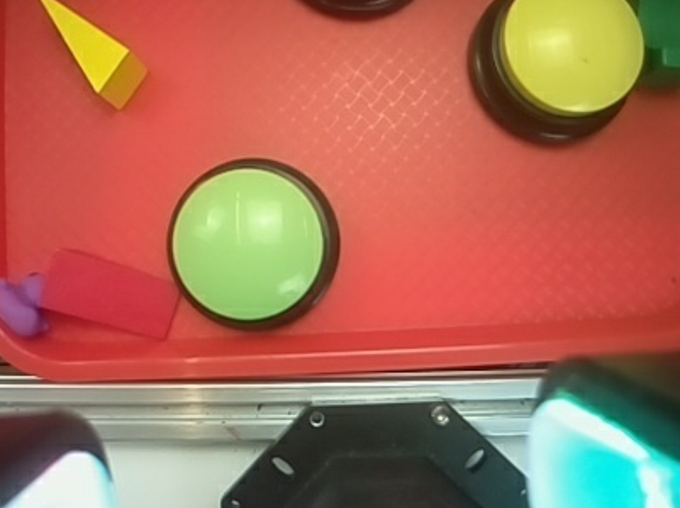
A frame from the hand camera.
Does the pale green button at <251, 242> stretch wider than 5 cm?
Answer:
Yes
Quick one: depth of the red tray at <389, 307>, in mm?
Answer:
288 mm or so.
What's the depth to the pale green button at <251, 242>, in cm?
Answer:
Close to 25.7 cm.
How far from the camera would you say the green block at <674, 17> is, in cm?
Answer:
About 27.8 cm.
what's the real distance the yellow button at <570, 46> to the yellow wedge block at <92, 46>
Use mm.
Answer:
Looks like 228 mm.
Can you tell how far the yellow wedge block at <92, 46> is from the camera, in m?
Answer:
Roughly 0.263 m from the viewpoint.
